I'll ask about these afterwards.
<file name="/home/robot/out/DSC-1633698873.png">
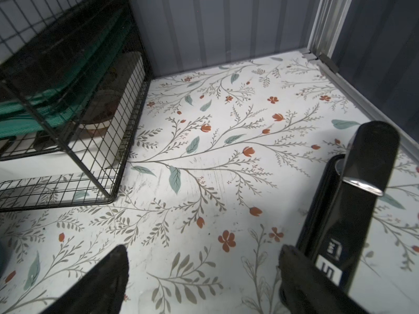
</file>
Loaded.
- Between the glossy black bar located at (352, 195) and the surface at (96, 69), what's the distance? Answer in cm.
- roughly 28.4 centimeters
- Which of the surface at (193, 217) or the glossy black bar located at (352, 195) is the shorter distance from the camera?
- That's the glossy black bar located at (352, 195).
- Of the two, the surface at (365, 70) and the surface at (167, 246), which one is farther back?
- The surface at (365, 70) is farther.
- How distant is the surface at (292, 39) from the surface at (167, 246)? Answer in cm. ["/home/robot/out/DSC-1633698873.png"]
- Best guess: 44.6 centimeters.
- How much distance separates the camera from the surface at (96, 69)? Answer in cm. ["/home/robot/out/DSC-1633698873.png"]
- Approximately 20.8 centimeters.
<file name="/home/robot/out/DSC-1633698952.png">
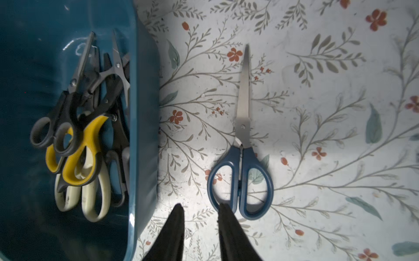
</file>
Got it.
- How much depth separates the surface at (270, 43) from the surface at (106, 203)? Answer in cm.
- 2.5 centimeters.
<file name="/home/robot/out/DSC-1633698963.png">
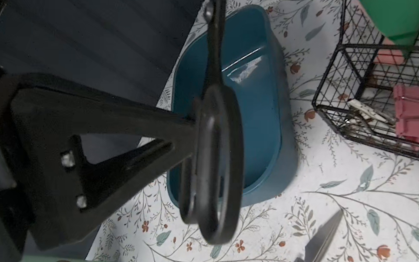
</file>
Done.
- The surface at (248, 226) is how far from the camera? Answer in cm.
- Looks like 34.4 centimeters.
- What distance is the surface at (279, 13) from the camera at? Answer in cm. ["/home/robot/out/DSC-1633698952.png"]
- About 15.1 centimeters.
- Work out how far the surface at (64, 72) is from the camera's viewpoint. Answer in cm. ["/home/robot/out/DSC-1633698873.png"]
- That's 15.8 centimeters.
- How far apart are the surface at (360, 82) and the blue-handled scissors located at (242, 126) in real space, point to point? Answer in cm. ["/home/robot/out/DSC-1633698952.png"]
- 11.8 centimeters or so.
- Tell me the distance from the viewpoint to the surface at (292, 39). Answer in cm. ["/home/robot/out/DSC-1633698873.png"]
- It's 38.5 centimeters away.
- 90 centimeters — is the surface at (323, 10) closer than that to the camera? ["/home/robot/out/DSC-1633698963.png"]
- Yes
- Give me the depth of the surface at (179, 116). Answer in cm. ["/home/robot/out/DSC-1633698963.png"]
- Around 15.4 centimeters.
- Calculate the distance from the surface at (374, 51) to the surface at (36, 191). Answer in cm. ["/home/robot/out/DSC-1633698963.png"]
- Just about 33.4 centimeters.
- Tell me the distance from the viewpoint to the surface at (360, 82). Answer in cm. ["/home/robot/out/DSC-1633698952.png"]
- Around 14.1 centimeters.
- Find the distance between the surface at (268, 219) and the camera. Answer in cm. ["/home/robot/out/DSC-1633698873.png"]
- Looks like 18.1 centimeters.
